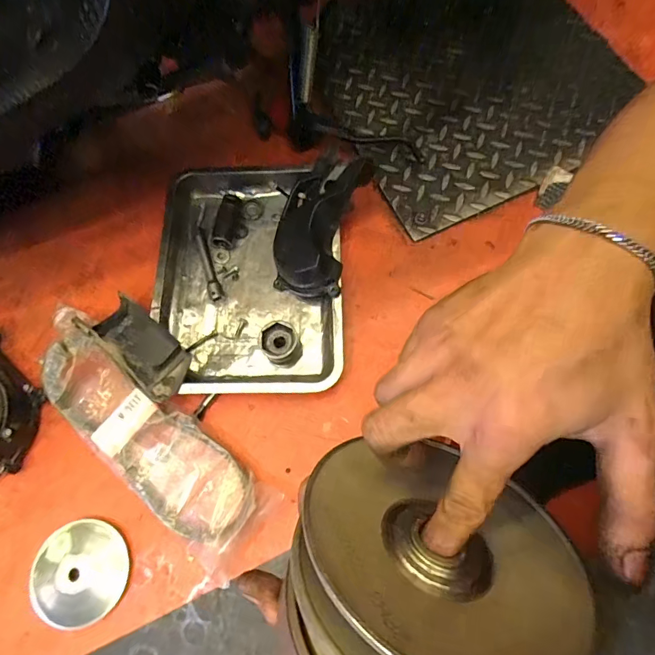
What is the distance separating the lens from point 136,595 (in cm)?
49.5

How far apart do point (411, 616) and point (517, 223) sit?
605 mm

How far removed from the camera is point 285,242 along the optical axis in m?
0.588

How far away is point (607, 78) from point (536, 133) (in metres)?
0.162

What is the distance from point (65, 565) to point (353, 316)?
18.40 inches

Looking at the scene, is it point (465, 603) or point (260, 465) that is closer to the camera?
point (465, 603)

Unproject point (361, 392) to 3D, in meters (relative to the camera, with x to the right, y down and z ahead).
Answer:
(0.045, 0.087, 0.557)

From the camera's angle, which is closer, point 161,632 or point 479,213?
point 161,632

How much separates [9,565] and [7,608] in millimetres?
46

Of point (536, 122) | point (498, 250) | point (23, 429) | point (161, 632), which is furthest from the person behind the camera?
point (536, 122)

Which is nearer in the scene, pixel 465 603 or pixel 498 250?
pixel 465 603

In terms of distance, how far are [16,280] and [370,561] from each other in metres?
0.712

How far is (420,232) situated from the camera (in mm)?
643

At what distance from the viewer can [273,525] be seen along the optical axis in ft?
1.694

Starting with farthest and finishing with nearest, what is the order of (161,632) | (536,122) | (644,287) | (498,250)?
1. (536,122)
2. (498,250)
3. (161,632)
4. (644,287)

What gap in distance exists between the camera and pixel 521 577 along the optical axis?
0.191 meters

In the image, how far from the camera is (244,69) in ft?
2.155

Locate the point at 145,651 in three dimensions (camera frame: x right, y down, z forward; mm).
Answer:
(-209, 374, 480)

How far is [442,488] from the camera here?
0.233 meters

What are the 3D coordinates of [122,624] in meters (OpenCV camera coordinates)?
(-0.240, 0.347, 0.486)

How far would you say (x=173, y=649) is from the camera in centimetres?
48.1

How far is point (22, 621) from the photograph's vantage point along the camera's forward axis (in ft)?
1.615

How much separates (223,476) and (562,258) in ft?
1.495
